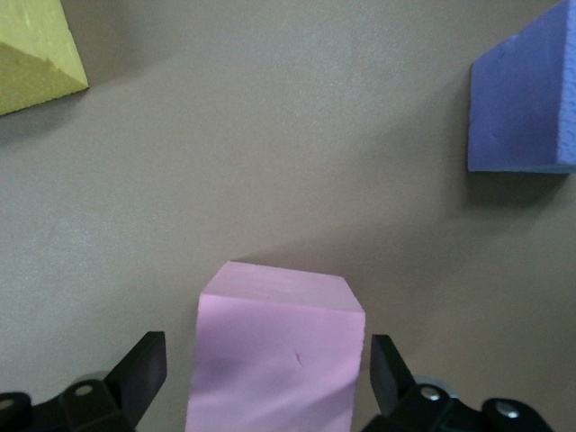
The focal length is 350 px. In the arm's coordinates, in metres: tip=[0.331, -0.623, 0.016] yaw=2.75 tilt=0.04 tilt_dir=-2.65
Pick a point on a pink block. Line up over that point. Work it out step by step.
Pink block: pixel (276, 356)
Going straight down, the gripper lands at: (268, 351)
Error right in the image ≈ 0.006 m
Error up in the image ≈ 0.015 m
Image right, in the arm's axes = (cos(yaw), sin(yaw)) = (cos(2.75), sin(2.75)) = (-0.924, 0.382)
Image up, in the arm's axes = (-sin(yaw), cos(yaw)) = (-0.382, -0.924)
Move = error right * image right + error up * image up = 0.006 * (-0.924, 0.382) + 0.015 * (-0.382, -0.924) = (-0.011, -0.012) m
New position = tip + move = (0.331, -0.623) + (-0.011, -0.012) = (0.320, -0.635) m
Distance to move = sqrt((-0.011)^2 + (-0.012)^2) = 0.016 m
Already lined up (within 0.02 m)? 0.016 < 0.02, so yes
